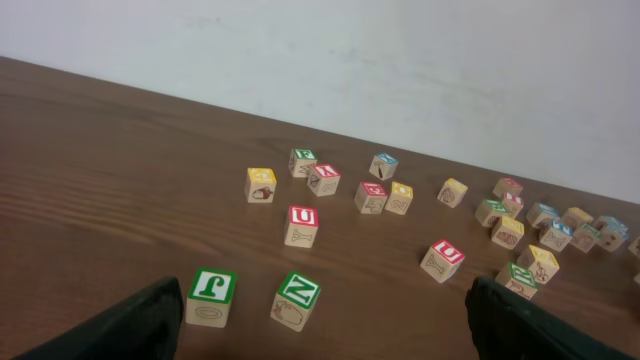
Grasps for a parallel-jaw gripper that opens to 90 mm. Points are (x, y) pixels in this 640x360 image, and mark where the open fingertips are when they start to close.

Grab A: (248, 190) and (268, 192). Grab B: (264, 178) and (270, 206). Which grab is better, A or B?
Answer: B

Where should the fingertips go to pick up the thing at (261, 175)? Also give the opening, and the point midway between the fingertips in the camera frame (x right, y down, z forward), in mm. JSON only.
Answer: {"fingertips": [[236, 191], [280, 191]], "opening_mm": 53, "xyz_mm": [-77, 13, 394]}

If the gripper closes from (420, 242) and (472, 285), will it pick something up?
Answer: Yes

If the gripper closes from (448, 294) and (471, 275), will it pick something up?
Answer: No

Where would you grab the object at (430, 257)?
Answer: [[423, 248], [464, 278]]

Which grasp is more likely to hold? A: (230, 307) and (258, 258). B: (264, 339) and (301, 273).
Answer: B

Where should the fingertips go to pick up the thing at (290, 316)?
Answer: [[267, 293], [321, 322]]

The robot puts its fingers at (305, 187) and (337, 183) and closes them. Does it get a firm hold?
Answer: Yes

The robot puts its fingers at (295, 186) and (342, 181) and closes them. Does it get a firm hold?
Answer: Yes

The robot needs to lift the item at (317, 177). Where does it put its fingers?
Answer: [[305, 190], [340, 185]]

